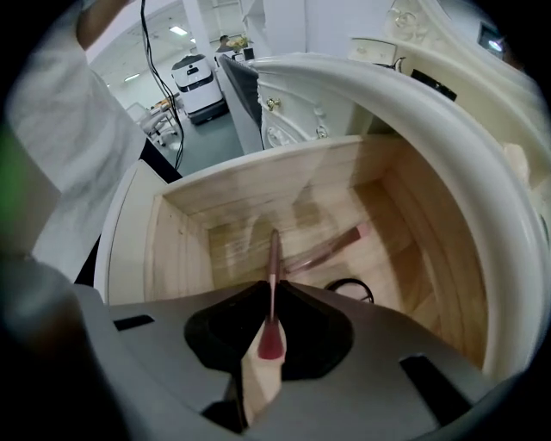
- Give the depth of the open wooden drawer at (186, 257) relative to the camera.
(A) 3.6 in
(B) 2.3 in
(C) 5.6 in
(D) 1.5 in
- (A) 3.6 in
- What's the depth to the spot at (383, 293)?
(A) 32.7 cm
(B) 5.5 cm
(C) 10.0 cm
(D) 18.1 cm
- (C) 10.0 cm
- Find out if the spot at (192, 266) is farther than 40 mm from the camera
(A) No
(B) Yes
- (B) Yes
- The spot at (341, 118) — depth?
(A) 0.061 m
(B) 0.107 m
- (B) 0.107 m
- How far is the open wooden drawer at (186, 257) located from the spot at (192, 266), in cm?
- 1.0 cm
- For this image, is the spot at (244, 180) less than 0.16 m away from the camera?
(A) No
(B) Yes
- (B) Yes
